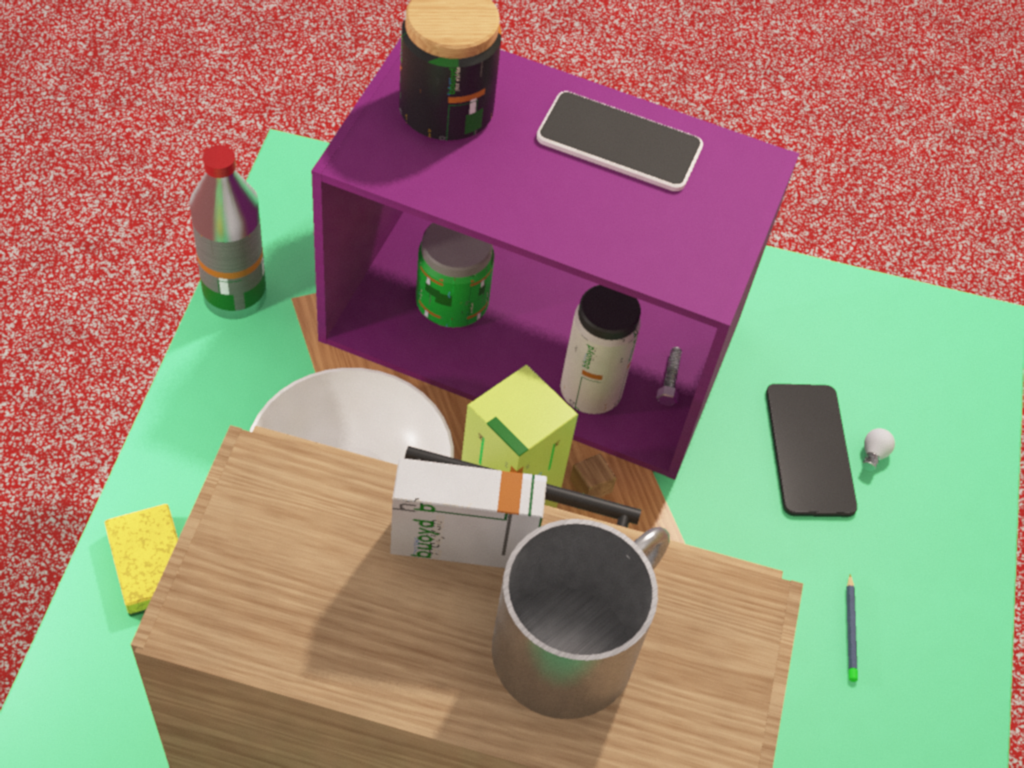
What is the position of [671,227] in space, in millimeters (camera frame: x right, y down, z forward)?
(142, -139, 1293)

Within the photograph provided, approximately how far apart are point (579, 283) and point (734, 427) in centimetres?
23.0

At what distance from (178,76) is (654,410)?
1.515 m

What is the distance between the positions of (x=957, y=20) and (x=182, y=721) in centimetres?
246.6

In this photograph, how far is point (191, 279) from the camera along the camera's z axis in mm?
2403

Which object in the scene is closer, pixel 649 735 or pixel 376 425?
pixel 649 735

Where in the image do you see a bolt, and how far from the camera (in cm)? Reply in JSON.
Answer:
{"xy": [669, 389], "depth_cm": 147.7}

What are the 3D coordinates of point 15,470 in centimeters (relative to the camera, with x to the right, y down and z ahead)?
(-74.2, 12.9, 217.6)

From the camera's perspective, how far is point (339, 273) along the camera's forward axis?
4.784 ft

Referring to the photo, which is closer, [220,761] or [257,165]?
[220,761]

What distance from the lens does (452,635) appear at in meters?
0.891

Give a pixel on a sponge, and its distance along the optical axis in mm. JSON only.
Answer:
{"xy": [141, 552], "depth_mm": 1329}

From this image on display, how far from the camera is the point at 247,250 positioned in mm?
1436

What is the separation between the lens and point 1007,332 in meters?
1.595

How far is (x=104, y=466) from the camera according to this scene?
2.193m

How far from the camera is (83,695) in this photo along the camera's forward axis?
1276 mm

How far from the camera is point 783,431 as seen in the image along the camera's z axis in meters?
1.486

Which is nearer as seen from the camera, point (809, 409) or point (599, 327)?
point (599, 327)

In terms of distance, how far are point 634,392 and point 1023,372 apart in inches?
17.01
